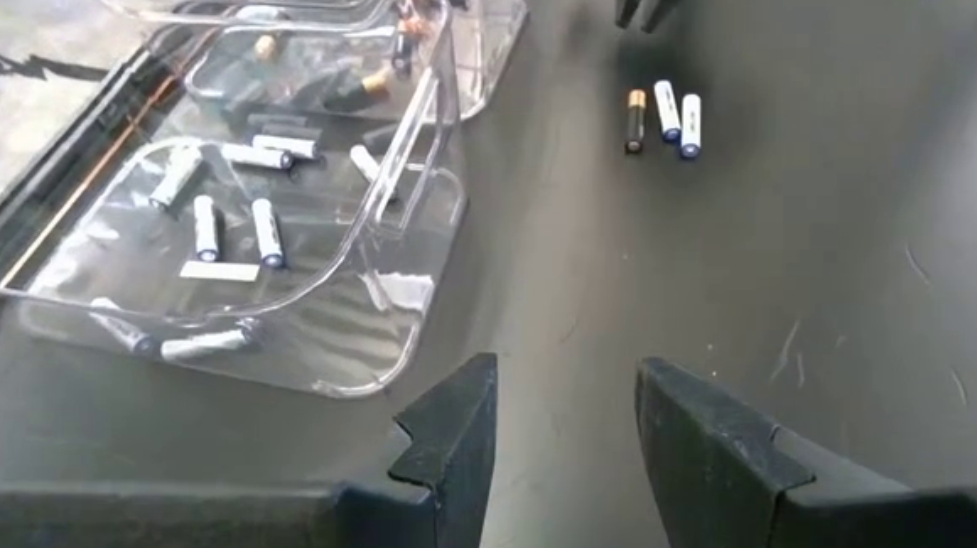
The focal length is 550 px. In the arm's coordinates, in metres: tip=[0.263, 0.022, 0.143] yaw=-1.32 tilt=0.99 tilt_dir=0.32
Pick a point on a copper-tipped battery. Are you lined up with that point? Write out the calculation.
Copper-tipped battery: pixel (638, 98)
Going straight down, the gripper lands at: (579, 534)
Offset right in the image ≈ 0.051 m
Offset up in the image ≈ 0.237 m
Image right, in the arm's axes = (cos(yaw), sin(yaw)) = (cos(-1.32), sin(-1.32)) = (0.248, -0.969)
Image up, in the arm's axes = (-sin(yaw), cos(yaw)) = (0.969, 0.248)
Move = offset right × image right + offset up × image up = 0.051 × (0.248, -0.969) + 0.237 × (0.969, 0.248) = (0.242, 0.009) m
New position = tip + move = (0.263, 0.022) + (0.242, 0.009) = (0.505, 0.031) m
Length of the move = √(0.242² + 0.009²) = 0.242 m
Lined up (within 0.02 m)? 0.242 ≥ 0.02, so no
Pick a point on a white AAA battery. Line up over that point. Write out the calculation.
White AAA battery: pixel (206, 248)
Going straight down, the gripper lands at: (579, 534)
Offset right in the image ≈ -0.193 m
Offset up in the image ≈ 0.144 m
Image right, in the arm's axes = (cos(yaw), sin(yaw)) = (cos(-1.32), sin(-1.32)) = (0.248, -0.969)
Image up, in the arm's axes = (-sin(yaw), cos(yaw)) = (0.969, 0.248)
Move = offset right × image right + offset up × image up = -0.193 × (0.248, -0.969) + 0.144 × (0.969, 0.248) = (0.092, 0.223) m
New position = tip + move = (0.263, 0.022) + (0.092, 0.223) = (0.355, 0.245) m
Length of the move = √(0.092² + 0.223²) = 0.241 m
Lined up before the move (within 0.02 m)? 0.241 ≥ 0.02, so no
